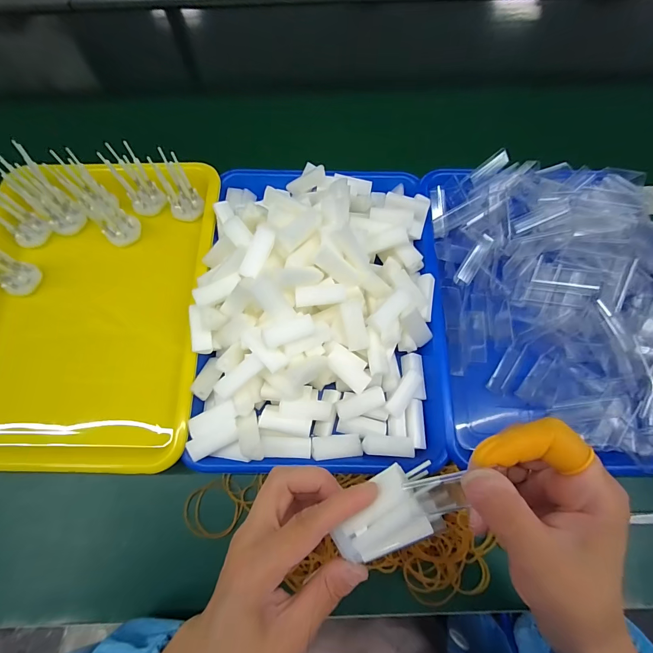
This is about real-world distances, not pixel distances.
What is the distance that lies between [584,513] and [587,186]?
0.353 meters

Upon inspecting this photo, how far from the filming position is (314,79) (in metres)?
1.542

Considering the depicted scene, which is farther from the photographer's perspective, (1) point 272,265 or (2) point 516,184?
(2) point 516,184

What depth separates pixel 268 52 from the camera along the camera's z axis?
126.8 centimetres

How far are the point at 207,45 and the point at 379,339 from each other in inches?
51.57

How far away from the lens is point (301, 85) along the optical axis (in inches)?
60.60

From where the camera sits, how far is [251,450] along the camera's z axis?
0.890 ft

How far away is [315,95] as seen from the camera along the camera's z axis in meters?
1.607

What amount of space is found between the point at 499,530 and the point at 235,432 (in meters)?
0.210

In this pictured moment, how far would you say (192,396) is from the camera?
0.307 meters

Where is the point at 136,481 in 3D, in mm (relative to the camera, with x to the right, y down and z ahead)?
(-213, 176, 374)

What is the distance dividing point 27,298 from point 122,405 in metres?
0.190

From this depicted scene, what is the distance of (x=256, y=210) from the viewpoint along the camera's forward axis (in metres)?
0.328

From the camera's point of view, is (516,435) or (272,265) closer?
(516,435)

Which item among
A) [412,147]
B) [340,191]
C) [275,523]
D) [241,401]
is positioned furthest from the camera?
[412,147]

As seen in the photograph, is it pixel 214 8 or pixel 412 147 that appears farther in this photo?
pixel 412 147

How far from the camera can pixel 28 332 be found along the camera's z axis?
377mm

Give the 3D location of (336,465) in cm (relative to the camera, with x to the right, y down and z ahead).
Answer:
(0.9, 12.4, 29.4)

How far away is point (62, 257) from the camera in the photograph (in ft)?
1.298

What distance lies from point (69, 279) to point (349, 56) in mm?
1627

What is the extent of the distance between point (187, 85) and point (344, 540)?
1.475 m

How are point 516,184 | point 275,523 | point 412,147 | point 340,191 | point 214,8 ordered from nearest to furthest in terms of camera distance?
point 275,523 < point 340,191 < point 516,184 < point 214,8 < point 412,147

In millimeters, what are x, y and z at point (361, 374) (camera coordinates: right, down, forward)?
(33, 46, 312)
